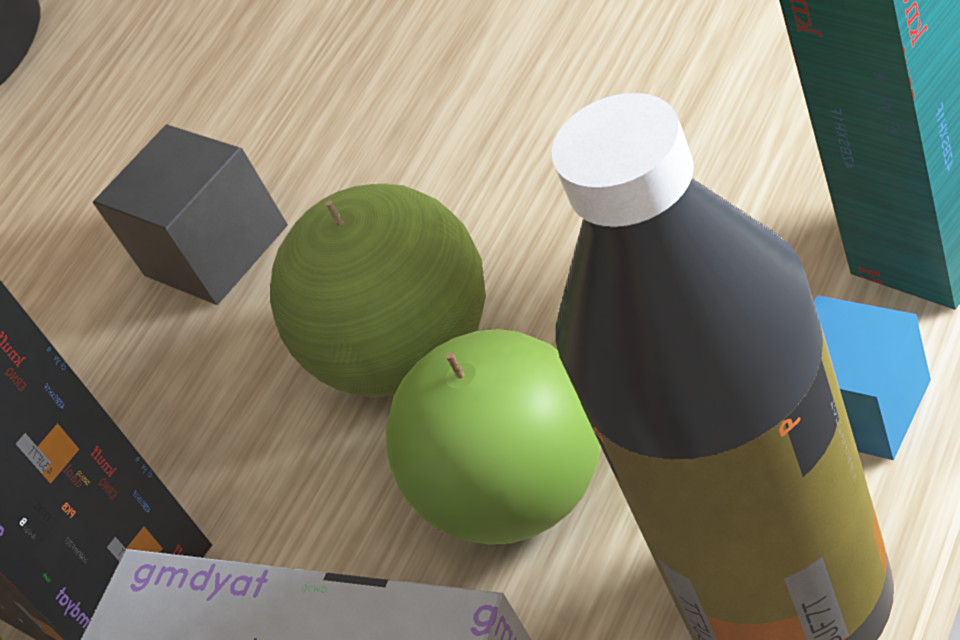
<question>Tell me if the cube near (875,370) is farther away than the bottle near (712,391). True or false?</question>
<answer>true</answer>
<question>Let me know the depth of the surface at (200,290). Report lengths in centimeters.</question>
<answer>69.8</answer>
<question>Tell me how far into the scene the surface at (670,454) sits, measured from the camera. Report lengths in centimeters.</question>
<answer>42.1</answer>
<question>Where along the depth axis is the surface at (190,625), counting from the camera? Report lengths in centimeters.</question>
<answer>48.9</answer>
<question>please estimate depth for the surface at (844,391)
Report lengths in centimeters.</question>
<answer>52.5</answer>
